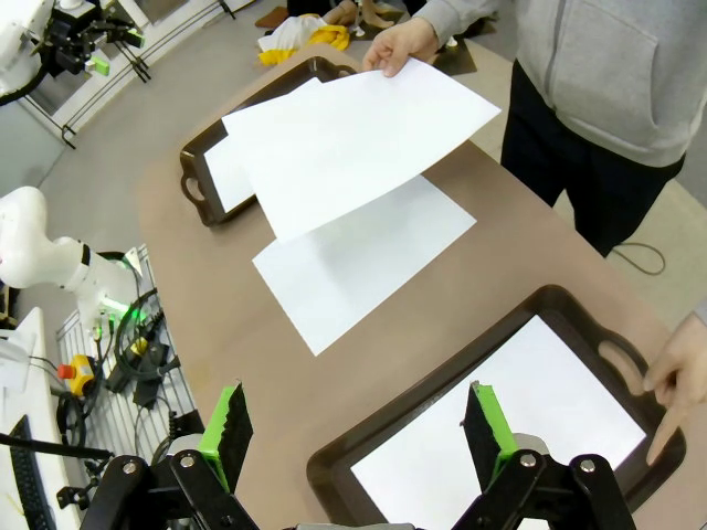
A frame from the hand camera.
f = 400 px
Give me the depth of the point at [155, 241]. (Unit: cm) 75.0 cm
The point at [371, 81] is how far from the camera, in cm? 51.7 cm
Which is the more faraway one, the point at [122, 156] or the point at [394, 382]? The point at [122, 156]
Which object, the point at [274, 241] or the point at [148, 109], has more distance to the camera? The point at [148, 109]
Please estimate how far the point at [274, 241] lies from the point at [50, 101]. (Unit: cm) 427.8 cm
What is the direct line distance between the point at [394, 382] and the point at [155, 241], in cm? 57.3 cm
What's the range from the camera to the point at [50, 101], in cm? 298.5 cm
